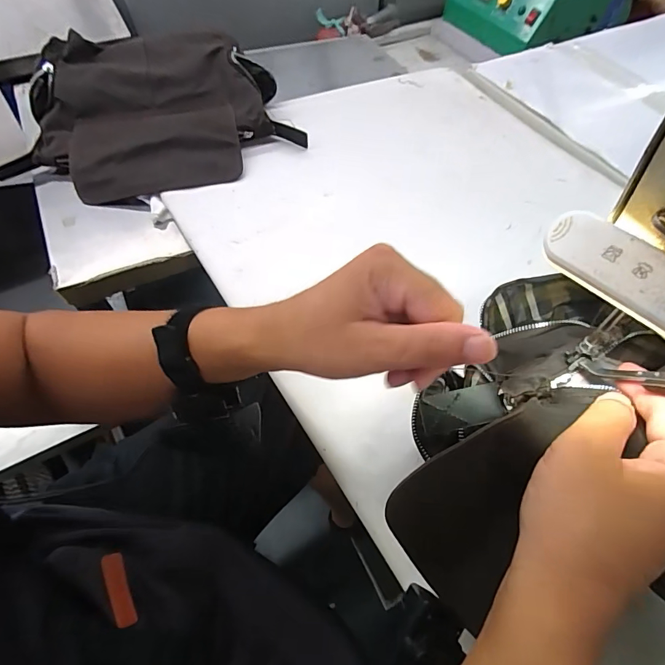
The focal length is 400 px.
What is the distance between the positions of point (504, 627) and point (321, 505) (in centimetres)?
90.0

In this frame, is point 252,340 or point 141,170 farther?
point 141,170

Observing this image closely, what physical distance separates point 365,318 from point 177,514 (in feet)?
1.23

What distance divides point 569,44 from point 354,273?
0.99 m

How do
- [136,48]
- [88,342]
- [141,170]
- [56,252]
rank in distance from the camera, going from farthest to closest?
[136,48]
[141,170]
[56,252]
[88,342]

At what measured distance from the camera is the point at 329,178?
0.59 metres

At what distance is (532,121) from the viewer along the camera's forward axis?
70.0cm

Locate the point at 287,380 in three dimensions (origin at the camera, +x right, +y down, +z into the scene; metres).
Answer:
(-0.043, 0.052, 0.405)

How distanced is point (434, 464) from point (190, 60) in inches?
27.28

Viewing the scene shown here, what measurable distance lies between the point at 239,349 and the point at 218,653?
1.290 ft

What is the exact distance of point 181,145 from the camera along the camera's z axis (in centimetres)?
60.1

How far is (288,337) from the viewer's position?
0.23 metres

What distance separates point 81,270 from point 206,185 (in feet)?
0.63

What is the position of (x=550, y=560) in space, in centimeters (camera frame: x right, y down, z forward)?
(9.5, 10.0, 15.7)

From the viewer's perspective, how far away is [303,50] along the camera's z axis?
900 mm

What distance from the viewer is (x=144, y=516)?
44.0 centimetres

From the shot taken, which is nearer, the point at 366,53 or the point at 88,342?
the point at 88,342

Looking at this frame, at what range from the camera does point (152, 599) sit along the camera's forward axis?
392 millimetres

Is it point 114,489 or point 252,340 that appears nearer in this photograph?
point 252,340

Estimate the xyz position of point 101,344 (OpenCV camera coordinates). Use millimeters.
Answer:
(-168, 12, 310)

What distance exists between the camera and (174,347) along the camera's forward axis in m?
0.27

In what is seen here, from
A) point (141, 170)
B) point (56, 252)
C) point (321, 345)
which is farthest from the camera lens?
point (141, 170)

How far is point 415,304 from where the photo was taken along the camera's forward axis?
0.21 metres
